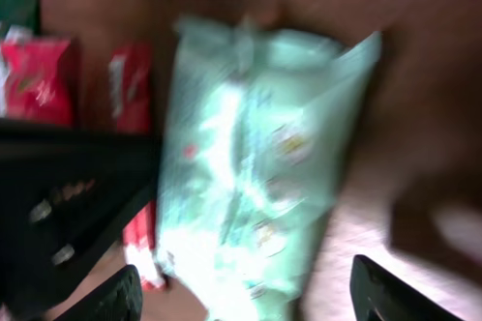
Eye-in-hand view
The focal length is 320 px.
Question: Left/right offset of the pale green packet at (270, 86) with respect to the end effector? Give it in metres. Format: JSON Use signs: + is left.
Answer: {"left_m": -0.010}

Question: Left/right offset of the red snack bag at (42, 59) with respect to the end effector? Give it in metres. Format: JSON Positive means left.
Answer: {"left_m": 0.148}

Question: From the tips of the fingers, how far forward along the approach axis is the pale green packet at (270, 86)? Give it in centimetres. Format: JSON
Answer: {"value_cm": 3.1}

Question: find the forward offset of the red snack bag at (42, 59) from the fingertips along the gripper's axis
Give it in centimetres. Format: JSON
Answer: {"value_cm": 17.4}

